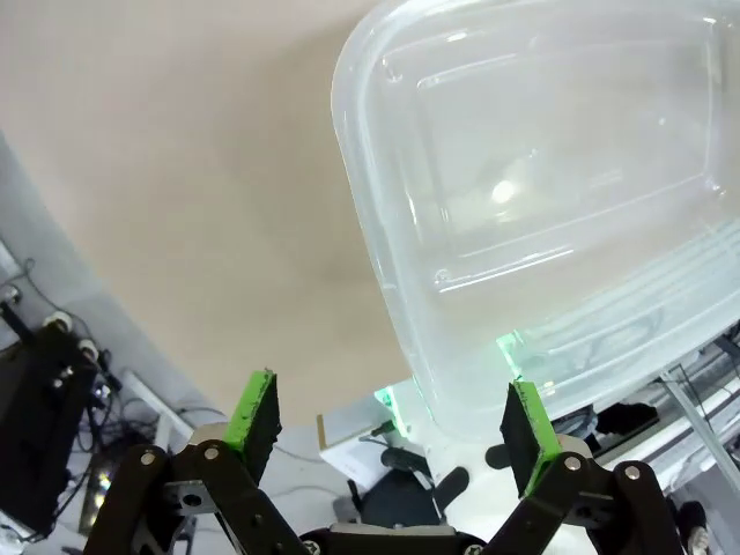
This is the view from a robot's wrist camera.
The z-distance from the camera to the point at <498, 115> is 21 centimeters.
Along the camera's viewing axis, the point at <671, 414> is 65 centimeters out.
Judging by eye, the point at <695, 162> is 25 centimeters from the camera.
The point at <569, 38> lies at roughly 19 centimeters from the camera.
Of the point at <407, 235> and the point at <332, 22>, the camera is closer to the point at <332, 22>.
The point at <667, 81> is at a depth of 21 centimeters.
As the crow flies, the point at <667, 81> to the point at <498, 115> is 14 centimeters.
The actual distance between the point at <695, 162> and the point at <569, 38> is close to 16 centimeters.
